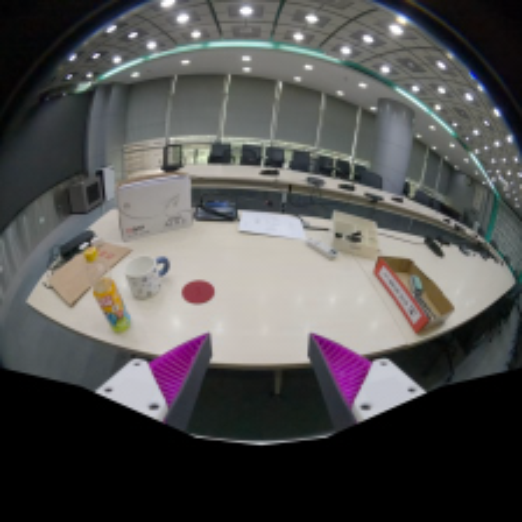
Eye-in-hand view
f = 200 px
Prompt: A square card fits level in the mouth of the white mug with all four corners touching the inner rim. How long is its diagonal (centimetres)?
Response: Around 9 cm

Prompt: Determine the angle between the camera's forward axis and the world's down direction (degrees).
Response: Around 57 deg

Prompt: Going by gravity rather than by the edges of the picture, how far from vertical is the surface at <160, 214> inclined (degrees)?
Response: Around 2 deg

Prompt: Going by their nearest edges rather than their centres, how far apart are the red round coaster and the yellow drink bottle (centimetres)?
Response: Around 16 cm

